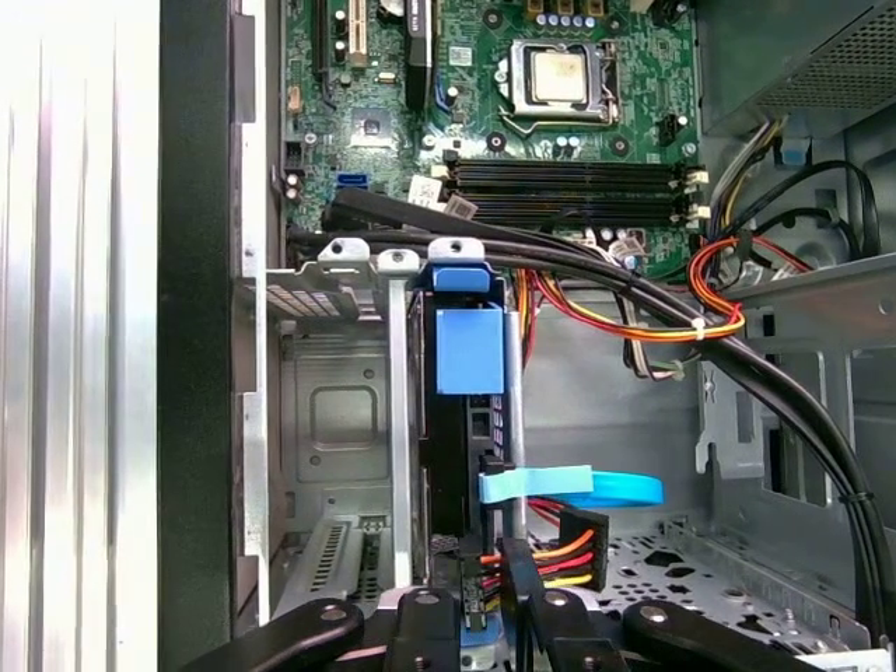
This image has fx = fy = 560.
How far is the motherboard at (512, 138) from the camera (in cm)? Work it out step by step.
Real size ≈ 24.8 cm
Endpoints: (283, 138), (697, 138)
Size in pixels = 697 - 283 = 414 px
Distance from the camera = focal length * real size / size in pixels = 560 * 24.8 / 414 = 33.5 cm
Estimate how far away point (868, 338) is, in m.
0.220
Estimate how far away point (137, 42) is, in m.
0.151
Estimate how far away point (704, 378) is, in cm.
28.4
